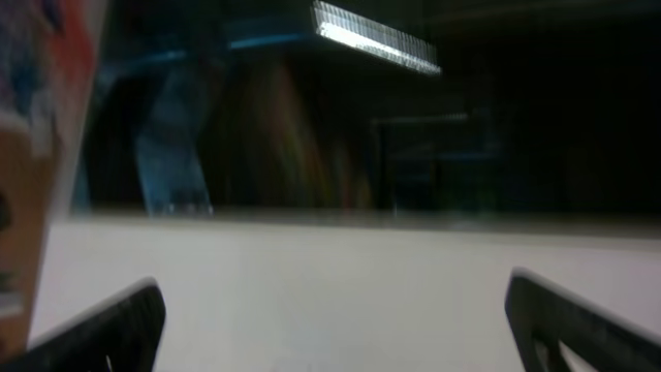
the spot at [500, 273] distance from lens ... 56.8 cm.
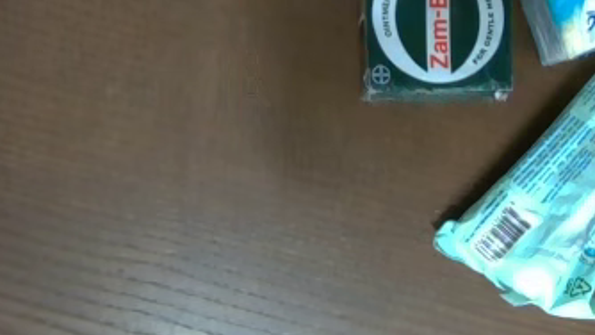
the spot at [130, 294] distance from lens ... 26.0 cm.
